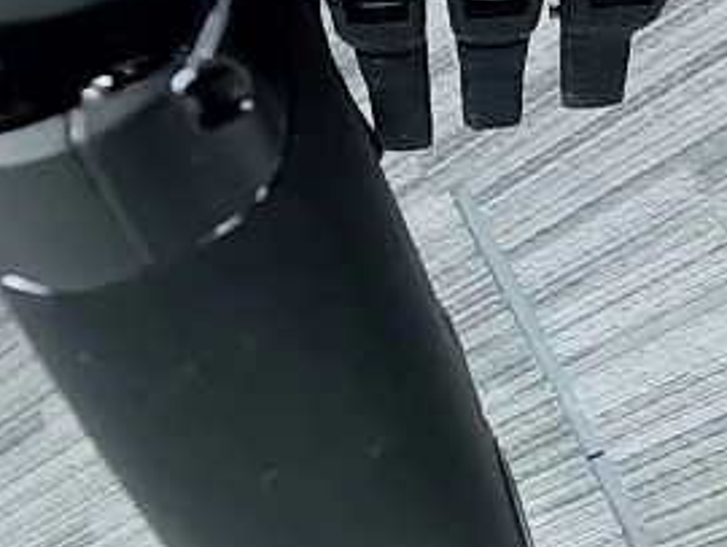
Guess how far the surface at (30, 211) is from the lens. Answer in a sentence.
I'd say 6.6 cm.
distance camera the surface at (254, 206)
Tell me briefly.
6.9 cm, roughly.
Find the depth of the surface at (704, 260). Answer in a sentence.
I'd estimate 58.9 cm.
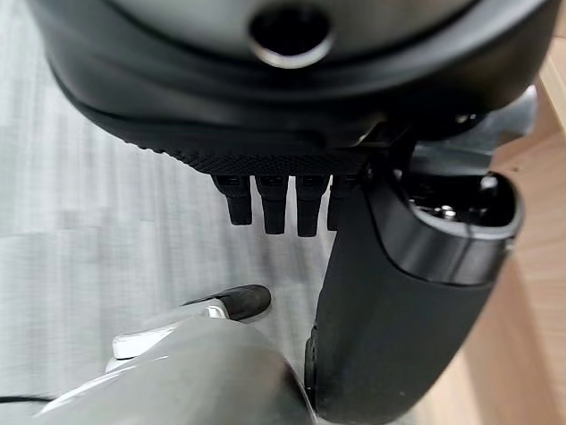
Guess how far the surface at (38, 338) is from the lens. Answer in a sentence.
I'd say 53.5 cm.
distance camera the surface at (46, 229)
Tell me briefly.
59.7 cm, roughly.
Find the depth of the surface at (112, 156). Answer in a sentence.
I'd estimate 66.6 cm.
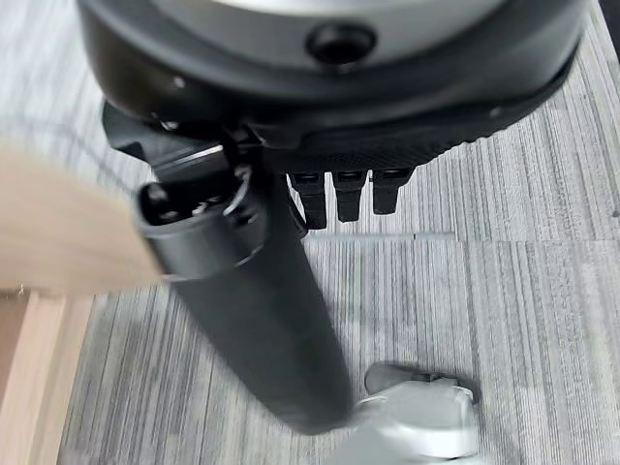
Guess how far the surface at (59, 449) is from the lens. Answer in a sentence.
I'd say 62.0 cm.
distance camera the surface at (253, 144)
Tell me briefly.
6.2 cm, roughly.
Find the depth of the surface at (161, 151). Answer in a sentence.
I'd estimate 6.0 cm.
